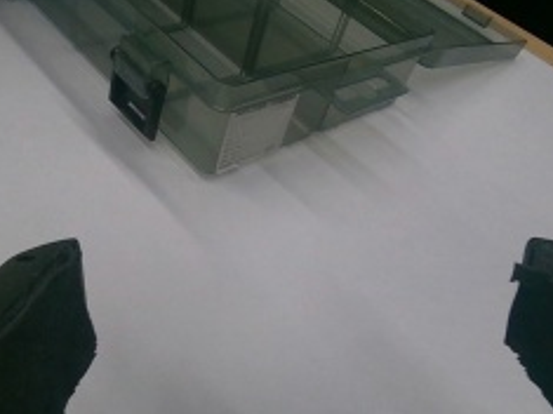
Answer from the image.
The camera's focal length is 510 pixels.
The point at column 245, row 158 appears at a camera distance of 202mm.
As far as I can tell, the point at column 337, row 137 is 238mm from the camera.
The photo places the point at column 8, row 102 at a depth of 194mm.
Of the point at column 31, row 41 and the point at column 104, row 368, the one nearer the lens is the point at column 104, row 368.
